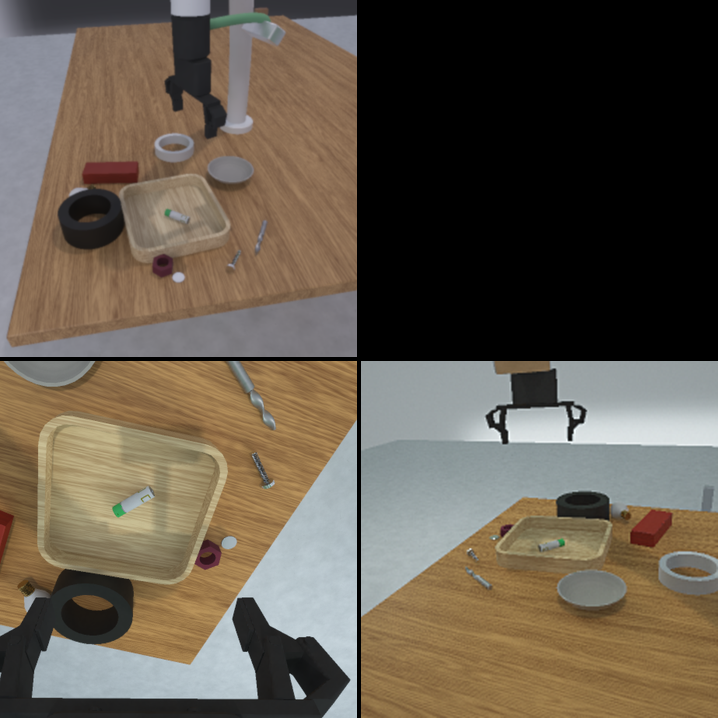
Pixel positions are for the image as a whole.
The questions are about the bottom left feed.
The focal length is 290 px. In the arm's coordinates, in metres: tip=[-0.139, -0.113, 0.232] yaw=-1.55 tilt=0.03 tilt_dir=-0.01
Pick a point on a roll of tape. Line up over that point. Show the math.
Roll of tape: at (88, 620)
Where the gripper would land: (142, 476)
Gap right in the picture: about -0.081 m
Gap up in the picture: about -0.211 m
Picture right, in the arm's axes = (cos(yaw), sin(yaw)) = (cos(-1.55), sin(-1.55)) = (0.021, -1.000)
Picture up, in the arm's axes = (-sin(yaw), cos(yaw)) = (1.000, 0.021)
Move = gap right * picture right + gap up * picture up = -0.081 * (0.021, -1.000) + (-0.211) * (1.000, 0.021) = (-0.213, 0.077) m
Target = tip + move = (-0.139, -0.113) + (-0.213, 0.077) = (-0.352, -0.036) m
Length of the move = sqrt((-0.213)^2 + 0.077^2) = 0.226 m
Lined up before moving (within 0.02 m)? 0.226 >= 0.02, so no
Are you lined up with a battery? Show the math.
Battery: at (133, 501)
Where the gripper would land: (142, 476)
Gap right in the picture: about -0.011 m
Gap up in the picture: about -0.025 m
Picture right, in the arm's axes = (cos(yaw), sin(yaw)) = (cos(-1.55), sin(-1.55)) = (0.021, -1.000)
Picture up, in the arm's axes = (-sin(yaw), cos(yaw)) = (1.000, 0.021)
Move = gap right * picture right + gap up * picture up = -0.011 * (0.021, -1.000) + (-0.025) * (1.000, 0.021) = (-0.025, 0.010) m
Target = tip + move = (-0.139, -0.113) + (-0.025, 0.010) = (-0.164, -0.103) m
Length of the move = sqrt((-0.025)^2 + 0.010^2) = 0.027 m
Lined up (within 0.02 m)? 0.027 >= 0.02, so no
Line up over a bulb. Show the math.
Bulb: at (30, 593)
Where the gripper would land: (142, 476)
Gap right in the picture: about -0.153 m
Gap up in the picture: about -0.156 m
Picture right, in the arm's axes = (cos(yaw), sin(yaw)) = (cos(-1.55), sin(-1.55)) = (0.021, -1.000)
Picture up, in the arm's axes = (-sin(yaw), cos(yaw)) = (1.000, 0.021)
Move = gap right * picture right + gap up * picture up = -0.153 * (0.021, -1.000) + (-0.156) * (1.000, 0.021) = (-0.159, 0.150) m
Target = tip + move = (-0.139, -0.113) + (-0.159, 0.150) = (-0.298, 0.037) m
Length of the move = sqrt((-0.159)^2 + 0.150^2) = 0.219 m
Lined up before moving (within 0.02 m)? 0.219 >= 0.02, so no
